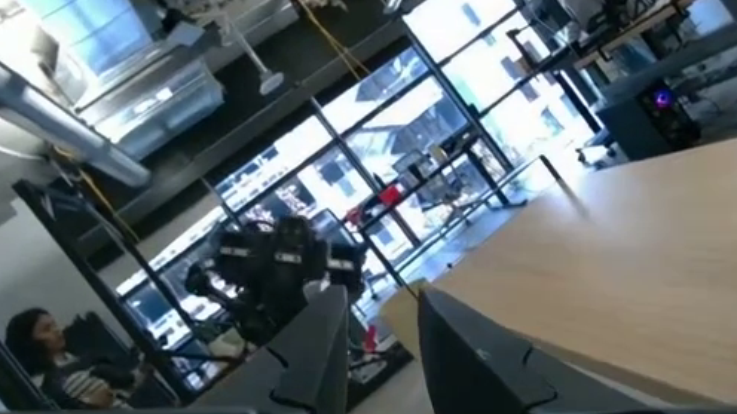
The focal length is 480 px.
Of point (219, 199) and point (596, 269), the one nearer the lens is point (596, 269).
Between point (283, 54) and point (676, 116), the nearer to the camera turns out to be point (676, 116).
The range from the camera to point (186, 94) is 4.28 m.
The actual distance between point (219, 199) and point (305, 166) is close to 0.89 m.
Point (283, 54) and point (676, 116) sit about 3.40 m from each other.
